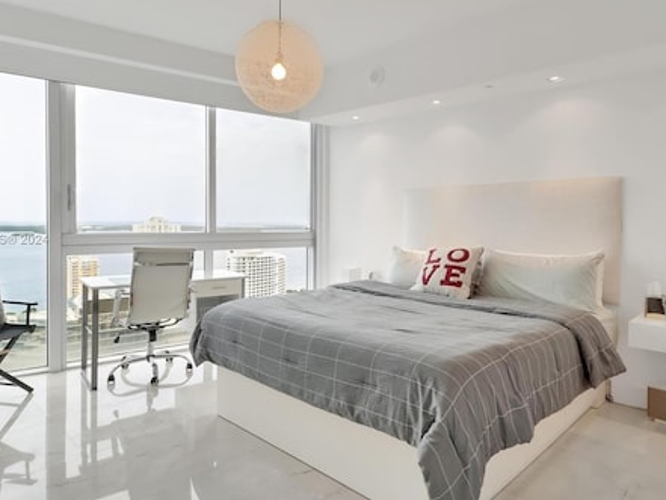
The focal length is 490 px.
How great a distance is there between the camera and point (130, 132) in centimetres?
447

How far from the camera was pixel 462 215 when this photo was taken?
430cm

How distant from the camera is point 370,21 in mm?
3657

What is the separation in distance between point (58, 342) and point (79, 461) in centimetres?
186

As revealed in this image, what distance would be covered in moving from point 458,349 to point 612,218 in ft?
6.74

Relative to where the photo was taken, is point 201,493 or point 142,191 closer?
point 201,493

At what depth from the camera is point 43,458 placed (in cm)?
258

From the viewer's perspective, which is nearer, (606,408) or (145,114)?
(606,408)

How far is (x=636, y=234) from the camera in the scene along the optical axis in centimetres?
336

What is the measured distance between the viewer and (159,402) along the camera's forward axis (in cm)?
342

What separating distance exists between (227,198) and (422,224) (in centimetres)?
204

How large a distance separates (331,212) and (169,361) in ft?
8.04

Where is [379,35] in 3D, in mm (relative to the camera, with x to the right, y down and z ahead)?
(385, -1757, 3940)

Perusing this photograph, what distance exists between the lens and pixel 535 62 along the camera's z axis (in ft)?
10.8

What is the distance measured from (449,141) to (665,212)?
72.6 inches

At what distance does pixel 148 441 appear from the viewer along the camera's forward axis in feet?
9.18

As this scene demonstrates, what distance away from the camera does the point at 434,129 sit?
4.56 meters

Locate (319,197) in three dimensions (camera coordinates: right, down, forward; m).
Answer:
(-0.16, -0.64, 5.80)

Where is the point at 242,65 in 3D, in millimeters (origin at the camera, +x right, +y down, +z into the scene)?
(-500, -1023, 2680)

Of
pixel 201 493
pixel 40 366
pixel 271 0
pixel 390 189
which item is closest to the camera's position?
pixel 201 493

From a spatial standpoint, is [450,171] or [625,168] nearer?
[625,168]

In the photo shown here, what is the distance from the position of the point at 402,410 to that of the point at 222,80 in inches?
145

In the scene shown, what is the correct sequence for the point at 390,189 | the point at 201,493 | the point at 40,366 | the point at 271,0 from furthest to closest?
the point at 390,189 > the point at 40,366 > the point at 271,0 > the point at 201,493
